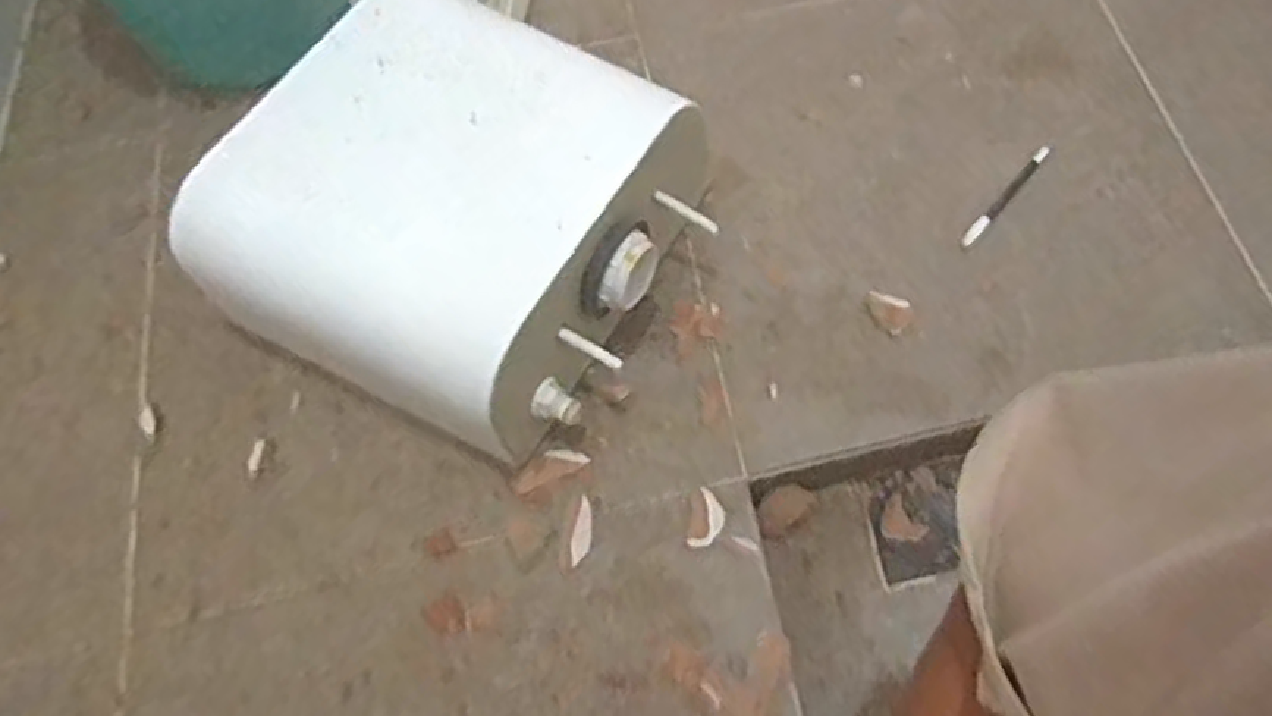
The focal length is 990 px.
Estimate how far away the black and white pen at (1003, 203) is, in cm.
94.6
